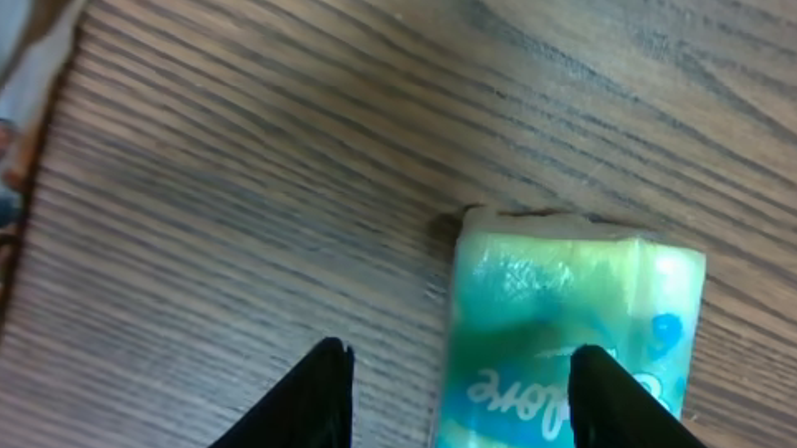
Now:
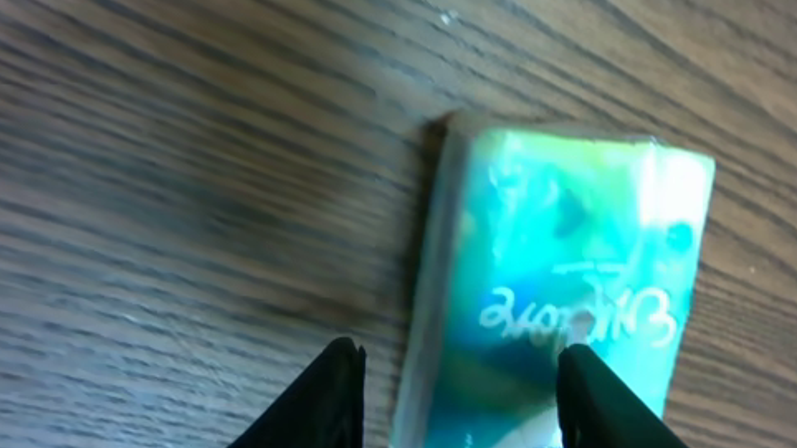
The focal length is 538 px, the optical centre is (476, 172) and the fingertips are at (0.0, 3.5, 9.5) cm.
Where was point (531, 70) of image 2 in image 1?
[688, 174]
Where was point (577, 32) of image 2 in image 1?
[732, 140]
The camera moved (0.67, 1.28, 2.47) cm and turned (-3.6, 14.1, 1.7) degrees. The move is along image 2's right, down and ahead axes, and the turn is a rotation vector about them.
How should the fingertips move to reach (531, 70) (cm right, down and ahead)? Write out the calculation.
Same point in image 1: (688, 174)
Lens distortion: small
With the camera's turn undone = (688, 174) rotated by (3.6, -14.1, -1.7) degrees = (546, 137)
Parallax in y = 137 - 70 = 67 px
Pixels from centre = 137 - 172 = -35 px
Depth = (focal length * move down - pixels from centre * move ahead) / parallax = (538 * 1.28 - (-35) * 2.47) / 67 = (688.64 - (-86.45)) / 67 = 775.09 / 67 = 11.6 cm
Right of the camera = (x - centre x) * depth / focal length = (531 - 476) * 11.6 / 538 = 1.2 cm
Down from the camera = (y - centre y) * depth / focal length = (70 - 172) * 11.6 / 538 = -2.2 cm
Offset = (right, down, depth) - fingertips = (1.2, -2.2, 11.6) - (0.0, 3.5, 9.5) = (1.2, -5.7, 2.1) cm
Would closing now pinch that exact spot? no
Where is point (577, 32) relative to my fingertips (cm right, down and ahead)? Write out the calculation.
Same point in image 1: (732, 140)
Lens distortion: small
With the camera's turn undone = (732, 140) rotated by (3.6, -14.1, -1.7) degrees = (583, 104)
Parallax in y = 104 - 32 = 72 px
Pixels from centre = 104 - 172 = -68 px
Depth = (focal length * move down - pixels from centre * move ahead) / parallax = (538 * 1.28 - (-68) * 2.47) / 72 = (688.64 - (-167.96)) / 72 = 856.6 / 72 = 11.9 cm
Right of the camera = (x - centre x) * depth / focal length = (577 - 476) * 11.9 / 538 = 2.2 cm
Down from the camera = (y - centre y) * depth / focal length = (32 - 172) * 11.9 / 538 = -3.1 cm
Offset = (right, down, depth) - fingertips = (2.2, -3.1, 11.9) - (0.0, 3.5, 9.5) = (2.2, -6.6, 2.4) cm
Would closing now pinch that exact spot? no
